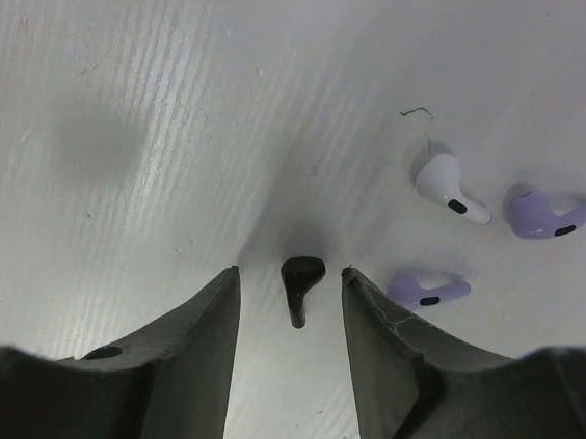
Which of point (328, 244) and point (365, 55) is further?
point (328, 244)

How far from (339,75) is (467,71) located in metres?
0.040

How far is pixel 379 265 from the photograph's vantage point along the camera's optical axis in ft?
0.506

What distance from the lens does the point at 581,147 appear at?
0.136 meters

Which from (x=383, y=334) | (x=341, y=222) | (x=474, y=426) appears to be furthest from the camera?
(x=341, y=222)

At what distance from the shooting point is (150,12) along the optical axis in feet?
0.400

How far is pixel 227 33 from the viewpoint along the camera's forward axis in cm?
12.4

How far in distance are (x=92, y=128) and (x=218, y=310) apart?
7.8cm

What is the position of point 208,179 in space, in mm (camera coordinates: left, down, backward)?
(29, -14, -142)

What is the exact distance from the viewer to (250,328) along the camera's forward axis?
16.6cm

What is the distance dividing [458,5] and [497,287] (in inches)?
4.05

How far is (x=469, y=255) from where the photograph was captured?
15.2cm

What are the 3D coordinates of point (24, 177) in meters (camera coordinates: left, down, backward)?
(0.094, -0.015, -0.142)

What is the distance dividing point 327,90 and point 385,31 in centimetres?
2.4

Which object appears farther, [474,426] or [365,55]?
[365,55]

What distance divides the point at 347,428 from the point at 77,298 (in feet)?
0.437

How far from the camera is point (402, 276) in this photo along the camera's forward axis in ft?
0.512

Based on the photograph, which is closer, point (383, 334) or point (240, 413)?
point (383, 334)

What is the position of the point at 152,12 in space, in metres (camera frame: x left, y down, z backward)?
(0.042, -0.062, -0.122)

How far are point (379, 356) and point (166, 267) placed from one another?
9.8 cm

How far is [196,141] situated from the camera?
0.449 ft

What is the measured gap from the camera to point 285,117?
13.4 cm

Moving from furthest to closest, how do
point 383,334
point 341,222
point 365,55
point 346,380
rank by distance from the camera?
1. point 346,380
2. point 341,222
3. point 365,55
4. point 383,334
